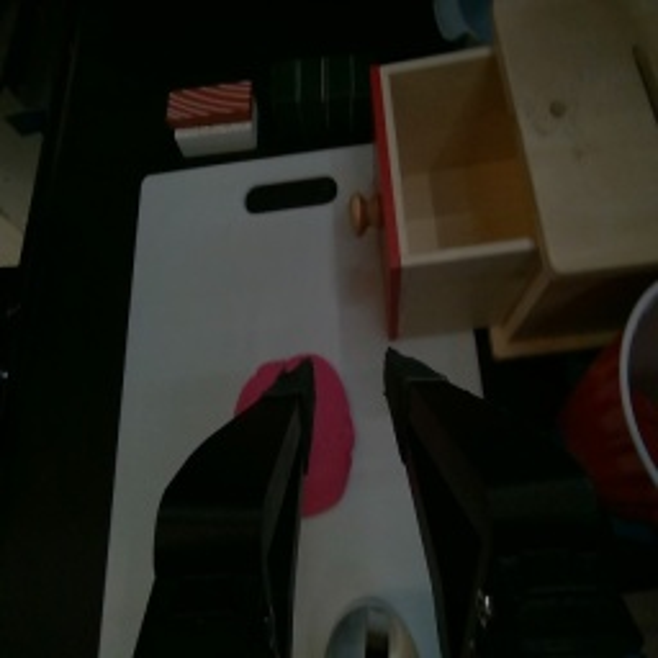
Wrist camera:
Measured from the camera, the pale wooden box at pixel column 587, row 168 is 222 mm away.
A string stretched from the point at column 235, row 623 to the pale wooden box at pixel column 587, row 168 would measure 246 mm.
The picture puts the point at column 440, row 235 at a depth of 324 mm.
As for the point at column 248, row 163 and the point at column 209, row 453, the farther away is the point at column 248, row 163.
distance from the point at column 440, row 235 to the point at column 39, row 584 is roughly 352 mm
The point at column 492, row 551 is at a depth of 72 mm.
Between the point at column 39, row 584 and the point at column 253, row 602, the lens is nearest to the point at column 253, row 602.
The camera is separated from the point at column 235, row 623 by 66 mm.
